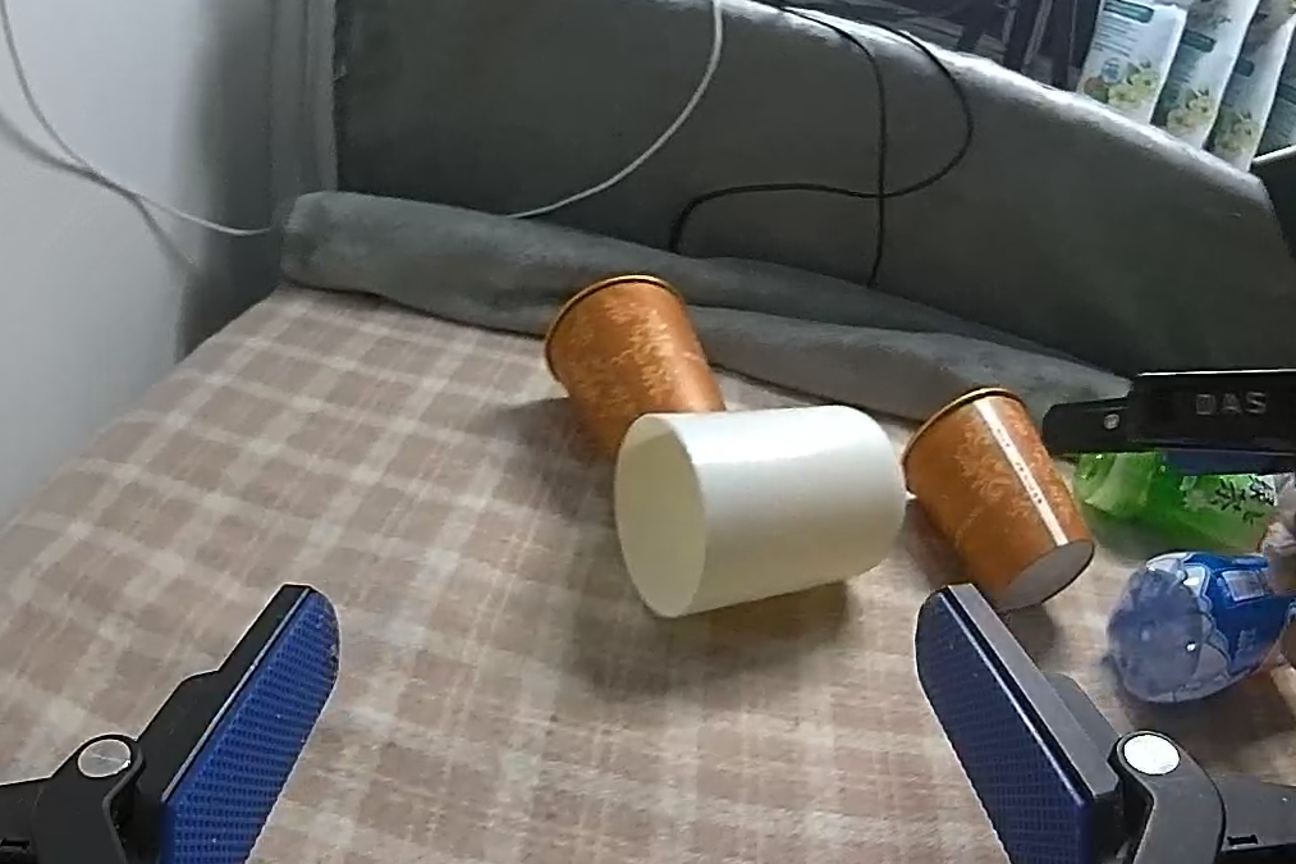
Reading the image from right to left, which do you come to first, the white cup at column 732, row 508 or the green bottle at column 1216, row 508?
The green bottle
Looking from the camera, where would a wedge on the white cup at column 732, row 508 stop it from drifting sideways into the green bottle at column 1216, row 508, right or left?
Right
A hand reaching in from which edge of the photo is more likely to knock the orange cup at column 980, row 474, right or left?
Right
